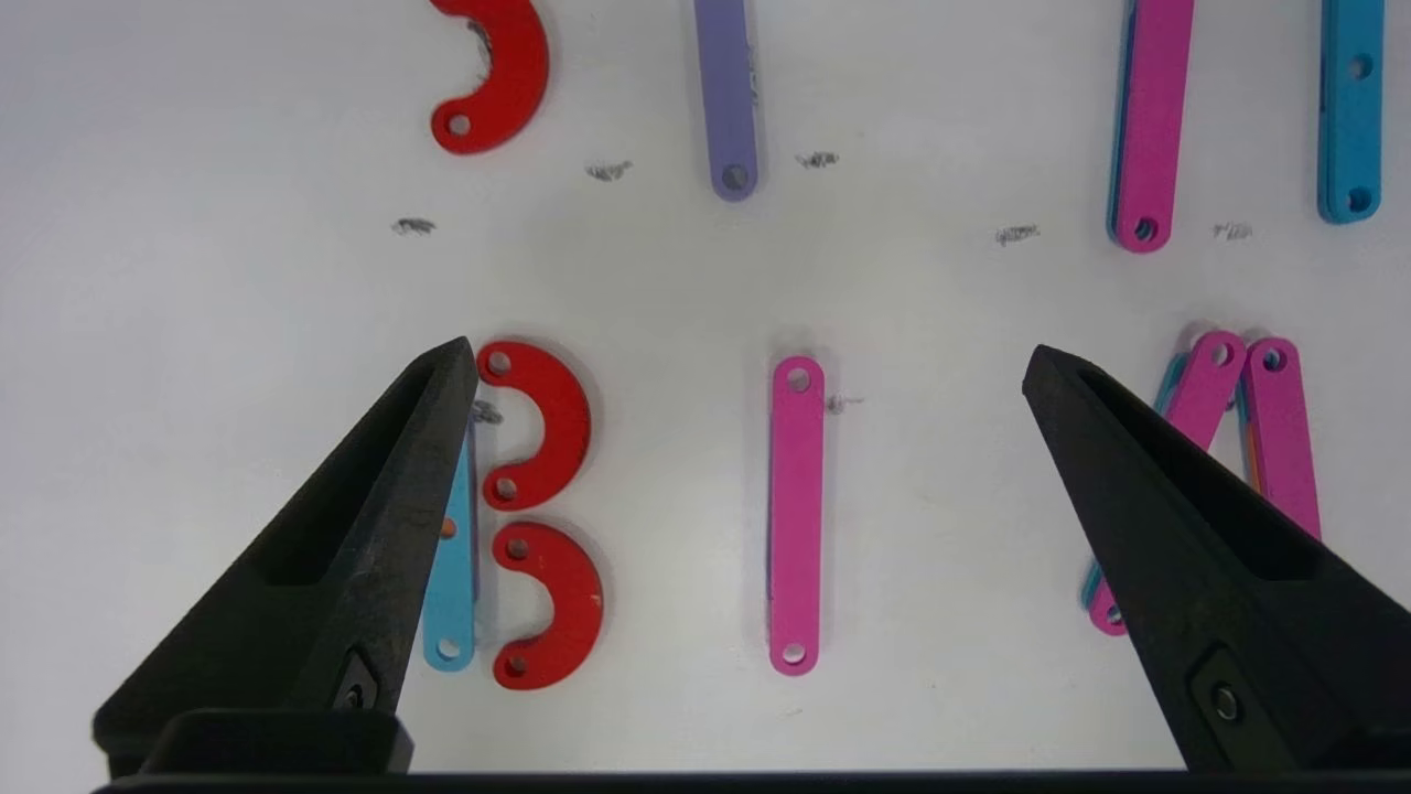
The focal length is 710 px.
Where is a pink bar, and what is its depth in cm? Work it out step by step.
Position in the image: (795, 512)
Opposite edges: (793, 675), (798, 356)
Span in the image = sqrt((798 - 793)^2 + (675 - 356)^2) = 319 px
Real span ≈ 13.0 cm
Depth = focal length * real span / span in the image = 710 * 13.0 / 319 = 28.9 cm
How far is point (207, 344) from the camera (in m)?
0.284
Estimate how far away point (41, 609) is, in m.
0.294
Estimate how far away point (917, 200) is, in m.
0.284
